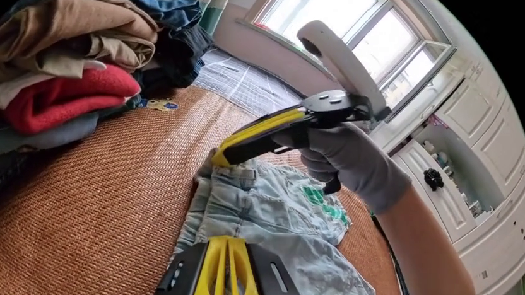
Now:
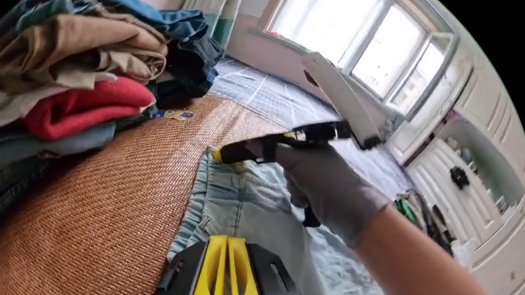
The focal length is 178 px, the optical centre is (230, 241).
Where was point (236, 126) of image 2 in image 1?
[220, 119]
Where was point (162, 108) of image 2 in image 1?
[145, 97]
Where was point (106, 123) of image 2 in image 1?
[89, 114]
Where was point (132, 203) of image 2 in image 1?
[118, 201]
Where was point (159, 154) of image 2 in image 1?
[143, 147]
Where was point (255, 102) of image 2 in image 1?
[238, 94]
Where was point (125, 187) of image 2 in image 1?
[110, 184]
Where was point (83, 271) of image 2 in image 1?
[72, 278]
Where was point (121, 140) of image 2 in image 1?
[102, 131]
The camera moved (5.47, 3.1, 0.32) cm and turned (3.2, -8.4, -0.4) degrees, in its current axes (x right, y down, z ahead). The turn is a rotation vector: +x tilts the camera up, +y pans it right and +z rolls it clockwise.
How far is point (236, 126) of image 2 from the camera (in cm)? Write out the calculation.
In image 1: (220, 119)
Lens distortion: too large to triangulate
Estimated depth ~ 116.8 cm
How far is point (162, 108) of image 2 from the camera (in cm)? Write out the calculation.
In image 1: (145, 97)
Lens distortion: too large to triangulate
Estimated depth ~ 99.9 cm
